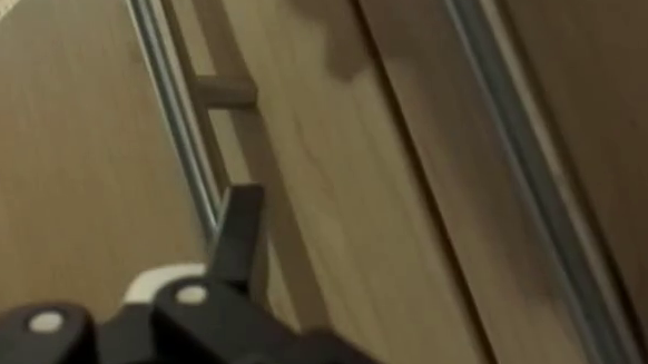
(1) How far apart, point to point, are pixel (90,30) and pixel (451,297) in centimetres? Leave out the unit.
Solution: 16.7
(2) pixel (253,0) vs pixel (90,30), which is further away
Solution: pixel (90,30)
(3) What's the z-distance of pixel (451,297) from the camera in centimetres? Leave out the unit.
Solution: 20.0
(4) Guess how far pixel (600,131) is from the lens. [centimetres] Leave out the unit.
Solution: 17.5
(5) From the camera, how far is pixel (223,19) in centimetres? Leave out the unit.
Solution: 24.4
(6) quick q: pixel (496,206) under 29 cm from the cam?
Solution: yep
